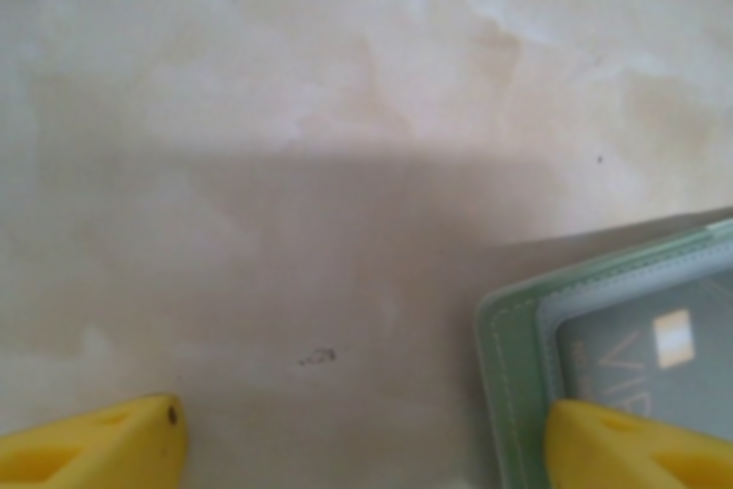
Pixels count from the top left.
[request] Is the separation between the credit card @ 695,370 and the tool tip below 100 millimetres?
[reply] Yes.
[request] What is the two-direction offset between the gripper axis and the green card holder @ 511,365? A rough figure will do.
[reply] 29 millimetres right and 8 millimetres up in the end effector's frame.
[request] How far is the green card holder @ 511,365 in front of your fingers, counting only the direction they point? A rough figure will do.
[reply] 7 millimetres forward.
